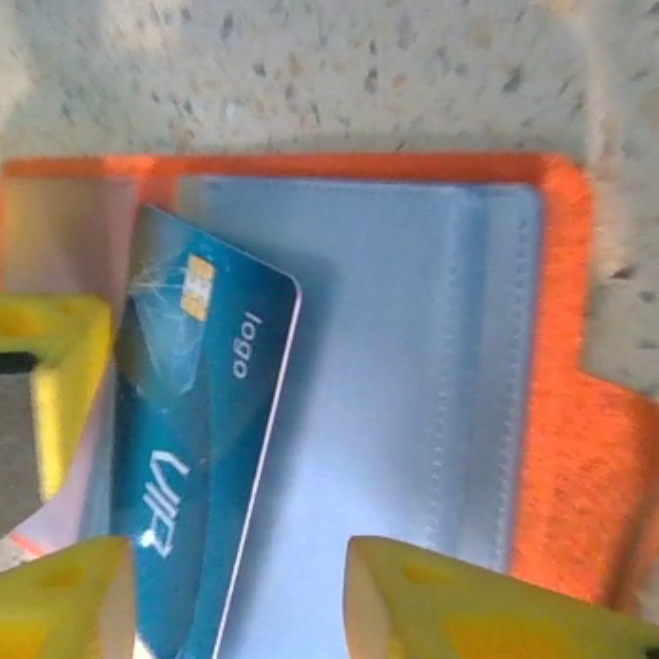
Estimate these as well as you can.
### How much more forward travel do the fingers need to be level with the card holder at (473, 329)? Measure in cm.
Around 3.4 cm to go.

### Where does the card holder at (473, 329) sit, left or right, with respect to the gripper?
I'd say right.

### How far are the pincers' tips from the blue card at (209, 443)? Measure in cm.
5.0 cm.

